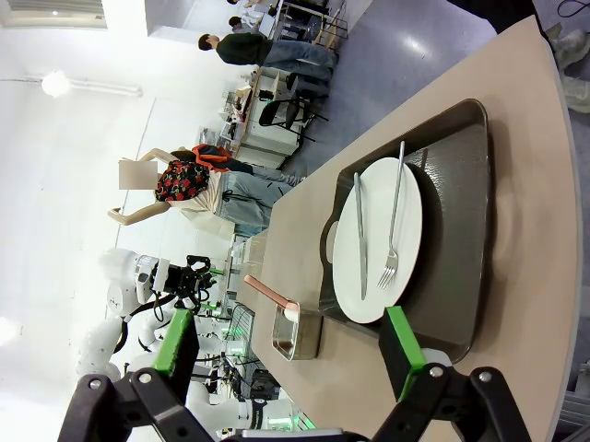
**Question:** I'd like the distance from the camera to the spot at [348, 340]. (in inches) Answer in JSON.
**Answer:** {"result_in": 21.7}

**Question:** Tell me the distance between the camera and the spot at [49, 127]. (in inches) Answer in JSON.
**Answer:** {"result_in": 137.2}

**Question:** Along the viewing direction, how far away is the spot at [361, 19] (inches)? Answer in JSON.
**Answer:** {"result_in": 111.7}

